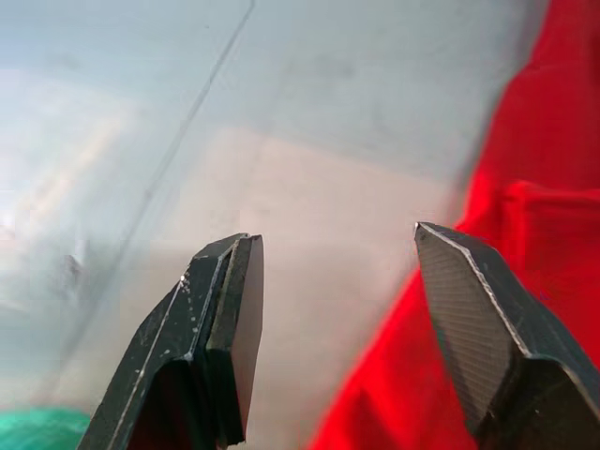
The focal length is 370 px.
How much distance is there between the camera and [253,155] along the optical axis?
150 millimetres

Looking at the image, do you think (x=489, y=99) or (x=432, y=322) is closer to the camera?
(x=432, y=322)

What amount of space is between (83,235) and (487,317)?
13.4 cm

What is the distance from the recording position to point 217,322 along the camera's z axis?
0.06m

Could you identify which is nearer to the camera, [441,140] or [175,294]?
[175,294]

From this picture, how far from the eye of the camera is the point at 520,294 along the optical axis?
63 millimetres

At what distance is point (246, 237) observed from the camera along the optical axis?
0.08 m

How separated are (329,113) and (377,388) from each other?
10.9cm

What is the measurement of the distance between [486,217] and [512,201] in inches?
0.41

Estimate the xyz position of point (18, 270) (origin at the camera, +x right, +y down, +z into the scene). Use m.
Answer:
(-0.102, 0.017, 0.130)

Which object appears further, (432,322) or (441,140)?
(441,140)

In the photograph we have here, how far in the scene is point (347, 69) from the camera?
0.553ft

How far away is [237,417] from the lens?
65 millimetres

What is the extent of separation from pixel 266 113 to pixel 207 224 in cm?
5.6

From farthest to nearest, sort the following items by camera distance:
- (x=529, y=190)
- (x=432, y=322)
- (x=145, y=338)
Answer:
1. (x=529, y=190)
2. (x=432, y=322)
3. (x=145, y=338)

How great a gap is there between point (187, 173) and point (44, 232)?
0.06 meters

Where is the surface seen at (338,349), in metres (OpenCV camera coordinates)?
(0.011, 0.037, 0.107)

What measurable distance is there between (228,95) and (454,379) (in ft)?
0.46

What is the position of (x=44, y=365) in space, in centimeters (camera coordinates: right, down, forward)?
(-8.2, 4.6, 11.6)

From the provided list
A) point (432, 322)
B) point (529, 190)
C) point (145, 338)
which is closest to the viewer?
point (145, 338)

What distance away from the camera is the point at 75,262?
0.431ft

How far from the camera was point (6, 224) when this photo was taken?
0.14 m

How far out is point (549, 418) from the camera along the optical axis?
5.6cm
